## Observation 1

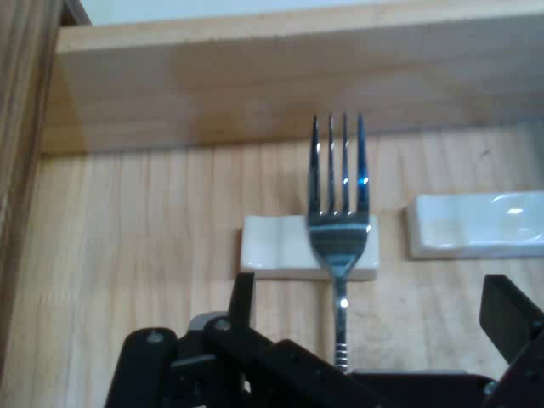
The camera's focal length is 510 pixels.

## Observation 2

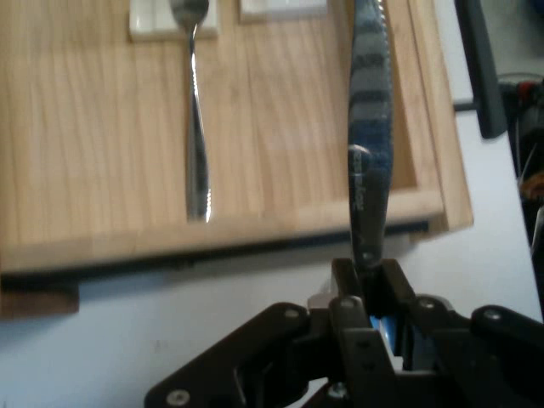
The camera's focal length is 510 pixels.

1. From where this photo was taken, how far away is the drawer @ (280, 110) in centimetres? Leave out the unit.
44.0
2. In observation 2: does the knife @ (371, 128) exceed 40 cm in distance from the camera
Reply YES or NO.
NO.
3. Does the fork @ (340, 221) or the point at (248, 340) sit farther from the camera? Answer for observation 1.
fork @ (340, 221)
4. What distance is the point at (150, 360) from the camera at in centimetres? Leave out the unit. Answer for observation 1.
11.3
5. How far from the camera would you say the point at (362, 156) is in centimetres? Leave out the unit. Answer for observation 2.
17.1
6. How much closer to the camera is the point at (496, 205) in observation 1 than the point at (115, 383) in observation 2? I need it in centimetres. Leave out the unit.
14.4
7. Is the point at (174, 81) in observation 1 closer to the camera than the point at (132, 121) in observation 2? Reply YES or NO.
YES.
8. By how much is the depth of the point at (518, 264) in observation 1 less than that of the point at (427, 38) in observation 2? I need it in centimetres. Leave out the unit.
7.5
